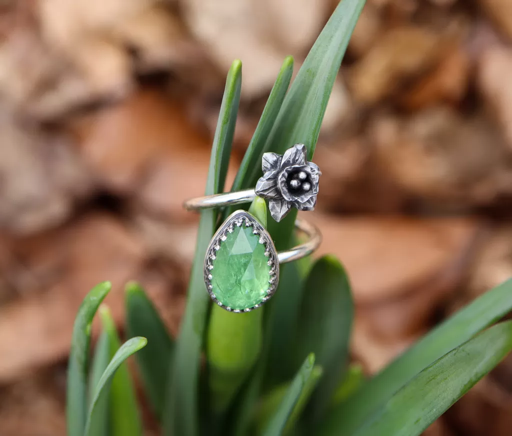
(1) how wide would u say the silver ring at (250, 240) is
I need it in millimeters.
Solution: I'd say 18 millimeters.
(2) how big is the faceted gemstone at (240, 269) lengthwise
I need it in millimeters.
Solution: 12 millimeters end to end.
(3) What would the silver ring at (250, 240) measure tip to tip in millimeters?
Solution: I make the silver ring at (250, 240) about 26 millimeters.
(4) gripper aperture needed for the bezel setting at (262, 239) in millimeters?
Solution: That'd be about 11 millimeters.
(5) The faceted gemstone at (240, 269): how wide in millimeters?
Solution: 8 millimeters or so.
